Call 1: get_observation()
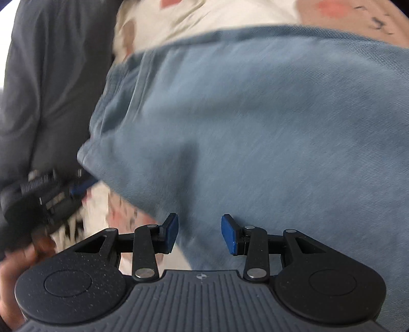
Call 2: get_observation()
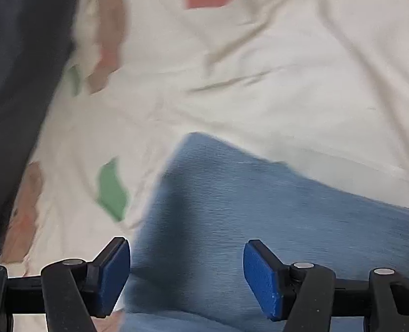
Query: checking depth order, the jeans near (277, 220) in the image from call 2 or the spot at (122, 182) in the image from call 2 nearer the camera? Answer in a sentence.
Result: Between the jeans near (277, 220) in the image from call 2 and the spot at (122, 182) in the image from call 2, the one more in the foreground is the jeans near (277, 220) in the image from call 2.
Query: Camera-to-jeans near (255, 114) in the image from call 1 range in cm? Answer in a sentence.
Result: In camera coordinates, the jeans near (255, 114) in the image from call 1 has a depth of 15.5 centimeters.
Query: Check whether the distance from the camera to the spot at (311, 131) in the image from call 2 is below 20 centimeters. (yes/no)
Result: no
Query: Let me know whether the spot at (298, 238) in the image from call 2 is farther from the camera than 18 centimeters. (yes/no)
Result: yes
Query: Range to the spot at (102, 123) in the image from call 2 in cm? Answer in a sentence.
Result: The camera is separated from the spot at (102, 123) in the image from call 2 by 48.1 centimeters.
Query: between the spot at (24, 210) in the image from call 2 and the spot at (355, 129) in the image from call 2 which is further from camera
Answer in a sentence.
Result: For the spot at (24, 210) in the image from call 2 versus the spot at (355, 129) in the image from call 2, the deeper object is the spot at (24, 210) in the image from call 2.
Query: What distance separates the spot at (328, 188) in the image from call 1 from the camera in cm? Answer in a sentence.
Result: The photo places the spot at (328, 188) in the image from call 1 at a depth of 12.0 centimeters.
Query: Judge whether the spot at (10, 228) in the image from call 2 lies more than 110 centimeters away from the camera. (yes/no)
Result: no
